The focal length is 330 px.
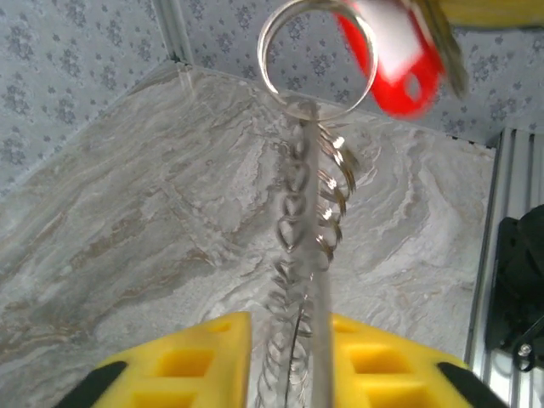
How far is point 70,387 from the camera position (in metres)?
0.375

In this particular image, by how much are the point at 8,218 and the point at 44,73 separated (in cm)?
24.9

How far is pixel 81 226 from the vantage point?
0.504 metres

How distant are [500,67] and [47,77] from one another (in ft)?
2.496

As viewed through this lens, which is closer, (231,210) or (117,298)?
(117,298)

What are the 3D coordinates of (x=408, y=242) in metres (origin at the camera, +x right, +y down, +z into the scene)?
(0.187, 0.054, 0.471)

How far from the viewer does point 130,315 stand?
0.421 meters

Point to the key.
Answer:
[445,48]

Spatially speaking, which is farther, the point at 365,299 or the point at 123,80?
the point at 123,80

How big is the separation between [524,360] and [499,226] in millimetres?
184

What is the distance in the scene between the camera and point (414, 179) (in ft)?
1.764

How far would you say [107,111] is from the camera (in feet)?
2.189

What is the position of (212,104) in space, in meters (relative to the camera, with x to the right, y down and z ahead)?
(-0.129, -0.202, 0.669)

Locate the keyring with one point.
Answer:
(367, 51)

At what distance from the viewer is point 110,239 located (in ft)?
1.603

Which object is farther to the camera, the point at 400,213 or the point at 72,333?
the point at 400,213

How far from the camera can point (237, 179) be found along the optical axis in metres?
0.549

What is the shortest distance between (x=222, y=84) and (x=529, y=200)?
59.7 centimetres

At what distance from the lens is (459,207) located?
0.503 metres
